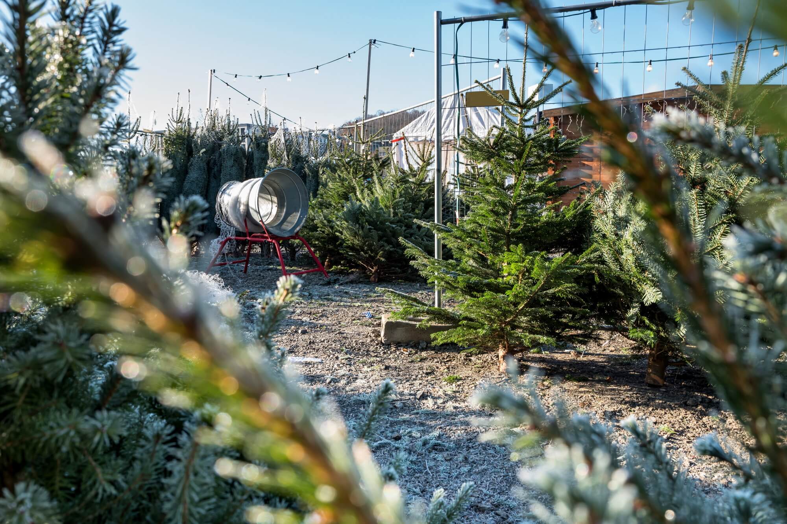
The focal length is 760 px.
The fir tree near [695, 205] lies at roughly 369 cm from the camera.
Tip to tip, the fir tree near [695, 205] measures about 177 cm.
